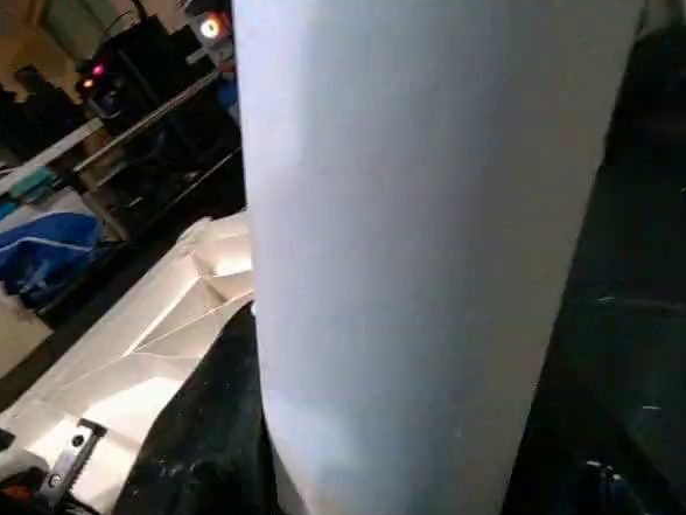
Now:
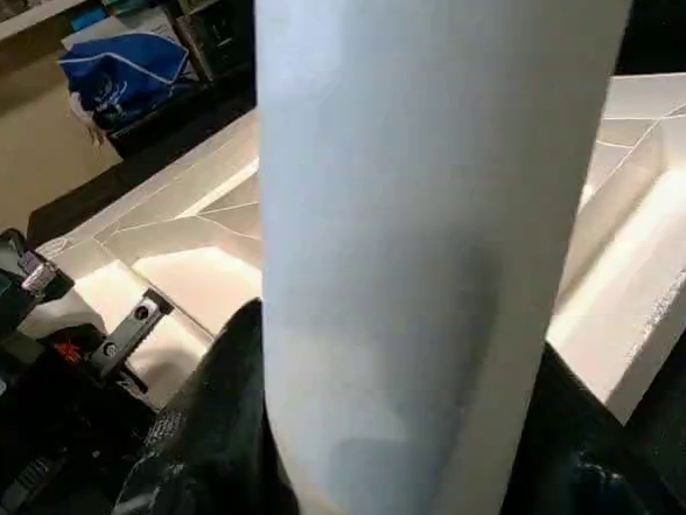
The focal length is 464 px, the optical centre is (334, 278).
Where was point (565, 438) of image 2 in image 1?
on the gripper
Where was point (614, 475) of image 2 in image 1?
on the gripper
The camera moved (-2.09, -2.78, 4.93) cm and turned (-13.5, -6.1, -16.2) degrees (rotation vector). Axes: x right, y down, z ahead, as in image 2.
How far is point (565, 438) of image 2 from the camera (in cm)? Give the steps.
Match in image 1: it moves with the camera, so can't triangulate
Depth by eye ≈ 6.3 cm
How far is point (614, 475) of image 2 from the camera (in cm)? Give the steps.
Match in image 1: it moves with the camera, so can't triangulate
Depth by eye ≈ 5.8 cm
